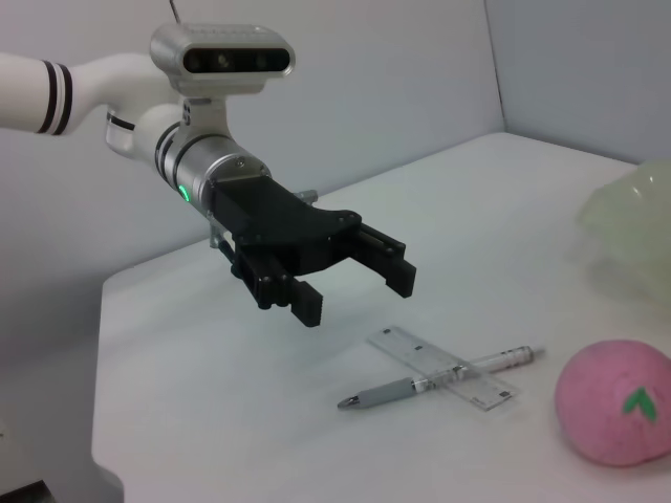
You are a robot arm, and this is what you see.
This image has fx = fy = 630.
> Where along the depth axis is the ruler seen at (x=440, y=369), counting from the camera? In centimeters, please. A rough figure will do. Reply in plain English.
About 45 cm.
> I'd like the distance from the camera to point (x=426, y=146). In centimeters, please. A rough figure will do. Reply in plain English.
The camera is 92 cm from point (x=426, y=146).
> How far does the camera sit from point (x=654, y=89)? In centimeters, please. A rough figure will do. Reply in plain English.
Maybe 63 cm.
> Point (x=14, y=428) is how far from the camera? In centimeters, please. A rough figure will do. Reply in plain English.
About 86 cm.
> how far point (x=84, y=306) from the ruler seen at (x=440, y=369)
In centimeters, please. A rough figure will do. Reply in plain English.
approx 56 cm
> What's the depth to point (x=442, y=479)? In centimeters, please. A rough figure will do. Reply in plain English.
About 37 cm from the camera.
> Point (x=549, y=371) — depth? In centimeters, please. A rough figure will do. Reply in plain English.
43 cm.
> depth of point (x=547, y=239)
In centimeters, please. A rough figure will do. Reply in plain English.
Its depth is about 60 cm.
